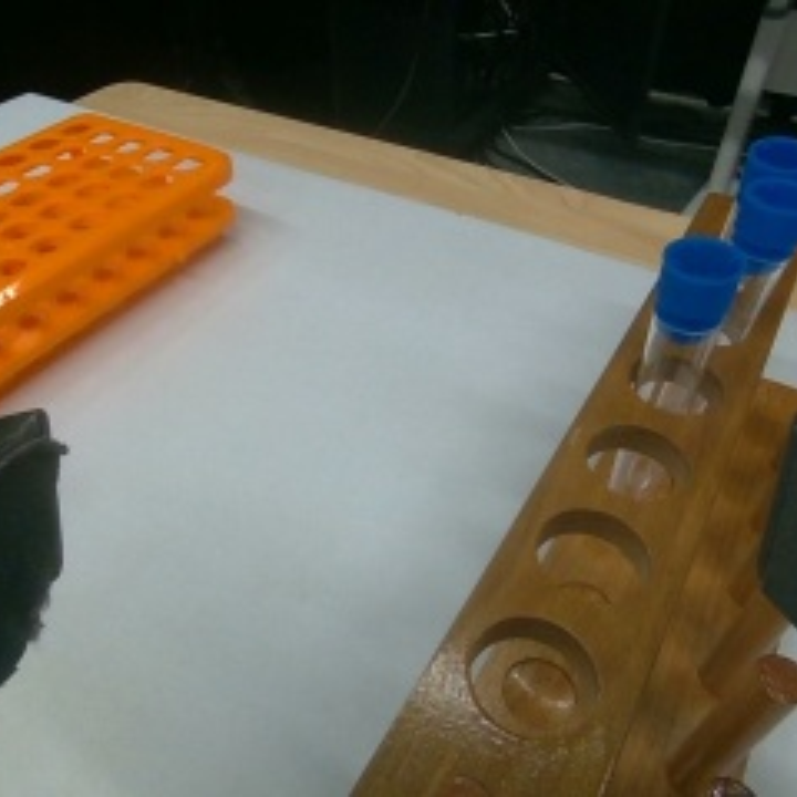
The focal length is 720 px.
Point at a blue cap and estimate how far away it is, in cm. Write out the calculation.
Location: (705, 264)
Opposite edges: (687, 335), (709, 238)
Size in pixels = √((709 − 687)² + (335 − 238)²) = 99 px
Physical size ≈ 2.1 cm
Depth = focal length × physical size / size in pixels = 720 × 2.1 / 99 = 15.3 cm
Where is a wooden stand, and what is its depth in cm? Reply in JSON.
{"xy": [606, 689], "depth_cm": 12.7}
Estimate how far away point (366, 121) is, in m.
1.58
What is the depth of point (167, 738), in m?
0.21
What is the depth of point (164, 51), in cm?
154.8
